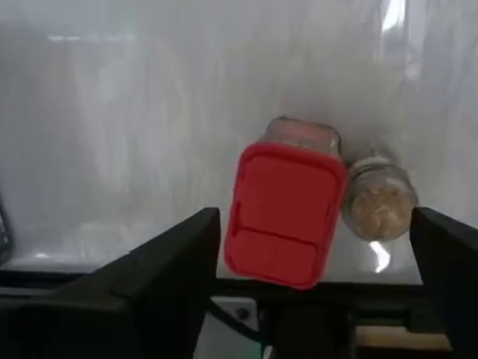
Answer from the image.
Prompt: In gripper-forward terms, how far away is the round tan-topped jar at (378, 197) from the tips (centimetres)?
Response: 6.5 centimetres

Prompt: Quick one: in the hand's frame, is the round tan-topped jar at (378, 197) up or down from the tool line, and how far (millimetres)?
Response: down 23 millimetres

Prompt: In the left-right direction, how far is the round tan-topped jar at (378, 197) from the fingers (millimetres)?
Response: right 36 millimetres

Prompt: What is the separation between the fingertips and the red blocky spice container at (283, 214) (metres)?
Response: 0.038 metres

